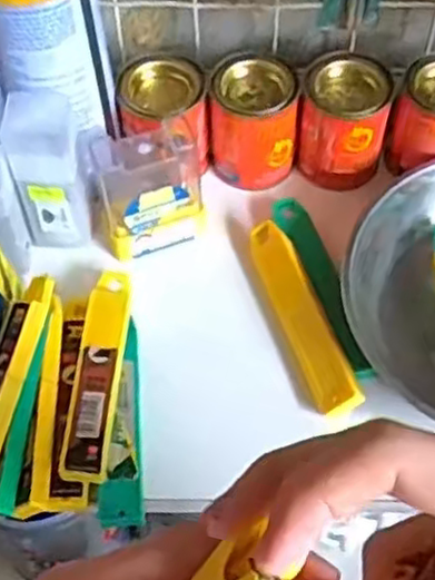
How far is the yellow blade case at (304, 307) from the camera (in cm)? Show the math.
Edge pixels: (253, 225), (344, 415)
Real size ≈ 12.4 cm
Size in the image = √((344 − 253)² + (415 − 225)²) = 211 px
Focal length ≈ 800 px
Distance from the camera = focal length × real size / size in the image = 800 × 12.4 / 211 = 47.0 cm
